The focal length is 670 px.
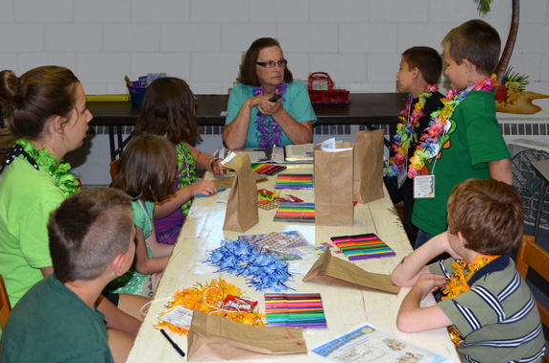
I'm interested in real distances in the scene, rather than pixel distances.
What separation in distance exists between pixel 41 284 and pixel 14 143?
2.53ft

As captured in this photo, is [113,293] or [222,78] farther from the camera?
[222,78]

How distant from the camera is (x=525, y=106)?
548 centimetres

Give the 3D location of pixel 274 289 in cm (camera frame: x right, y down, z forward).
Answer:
(0, 33, 204)

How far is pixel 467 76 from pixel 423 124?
0.55 metres

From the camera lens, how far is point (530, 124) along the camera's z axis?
5.40 meters

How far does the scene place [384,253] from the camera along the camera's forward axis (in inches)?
91.1

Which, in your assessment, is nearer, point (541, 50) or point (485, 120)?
point (485, 120)

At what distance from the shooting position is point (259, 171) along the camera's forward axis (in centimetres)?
334

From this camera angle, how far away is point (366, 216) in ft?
8.88

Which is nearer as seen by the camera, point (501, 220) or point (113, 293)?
point (501, 220)

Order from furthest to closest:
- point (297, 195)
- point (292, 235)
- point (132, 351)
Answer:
point (297, 195) → point (292, 235) → point (132, 351)

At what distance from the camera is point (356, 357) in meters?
1.65

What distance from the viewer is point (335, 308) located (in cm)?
192

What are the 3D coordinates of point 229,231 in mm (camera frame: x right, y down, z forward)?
(-171, 192, 2561)

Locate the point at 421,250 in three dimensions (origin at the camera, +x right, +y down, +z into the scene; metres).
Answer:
(0.45, 0.21, 2.04)

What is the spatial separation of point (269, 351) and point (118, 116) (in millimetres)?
3352

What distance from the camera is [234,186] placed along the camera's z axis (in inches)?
98.2

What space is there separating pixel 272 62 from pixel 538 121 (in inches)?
106

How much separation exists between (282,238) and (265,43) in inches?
65.0

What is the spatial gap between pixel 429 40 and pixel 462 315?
4038mm

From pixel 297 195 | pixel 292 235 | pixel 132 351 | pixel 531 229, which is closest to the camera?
pixel 132 351

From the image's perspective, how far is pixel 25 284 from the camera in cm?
219
